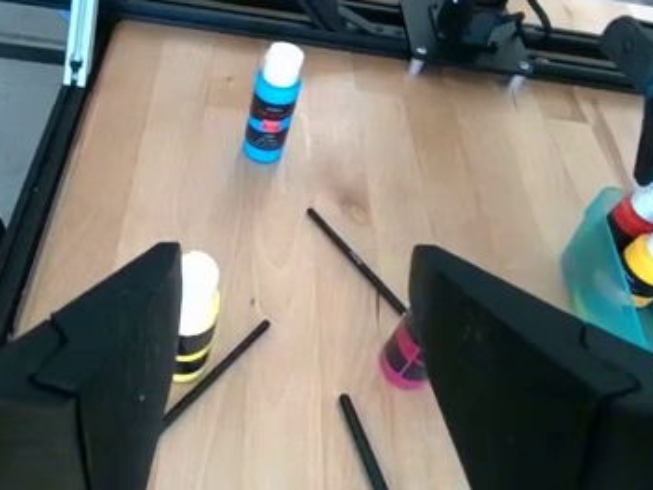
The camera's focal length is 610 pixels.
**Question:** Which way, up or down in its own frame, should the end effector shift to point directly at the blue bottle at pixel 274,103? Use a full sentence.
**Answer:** For pointing at the blue bottle at pixel 274,103, the required vertical shift in the gripper frame is down.

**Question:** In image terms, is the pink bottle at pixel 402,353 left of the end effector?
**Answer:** No

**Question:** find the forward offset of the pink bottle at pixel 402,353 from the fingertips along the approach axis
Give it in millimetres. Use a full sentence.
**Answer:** Only counting the approach direction, the pink bottle at pixel 402,353 is forward of the fingertip plane by 204 millimetres.

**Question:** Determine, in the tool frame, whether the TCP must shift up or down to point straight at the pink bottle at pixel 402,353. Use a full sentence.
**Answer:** For pointing at the pink bottle at pixel 402,353, the required vertical shift in the end effector's frame is down.

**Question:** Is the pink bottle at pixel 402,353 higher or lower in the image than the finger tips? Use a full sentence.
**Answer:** The pink bottle at pixel 402,353 is lower in the image.

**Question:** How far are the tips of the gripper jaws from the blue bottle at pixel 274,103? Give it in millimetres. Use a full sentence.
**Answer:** The distance separating the blue bottle at pixel 274,103 from the fingertips is 345 millimetres.

